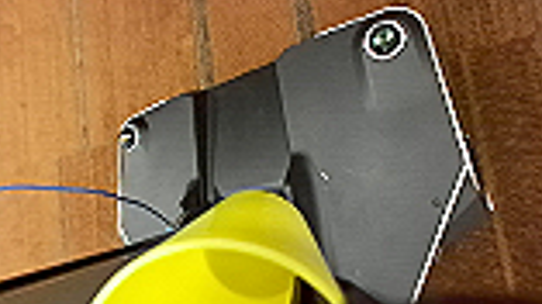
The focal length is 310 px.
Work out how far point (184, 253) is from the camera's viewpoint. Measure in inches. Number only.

5.2

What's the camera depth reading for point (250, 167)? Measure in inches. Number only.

21.5

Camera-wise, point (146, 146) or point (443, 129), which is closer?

point (443, 129)

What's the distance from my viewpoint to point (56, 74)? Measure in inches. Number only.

50.9

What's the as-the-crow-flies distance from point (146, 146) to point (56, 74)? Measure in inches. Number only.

38.0

